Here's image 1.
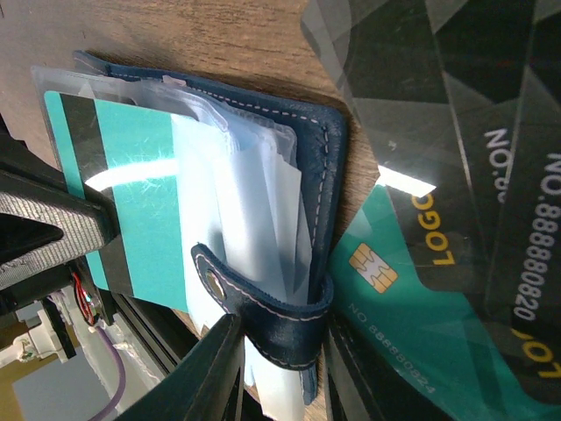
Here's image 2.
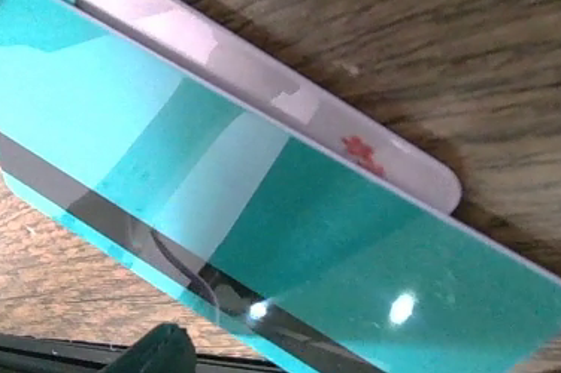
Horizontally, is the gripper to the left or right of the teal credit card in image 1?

right

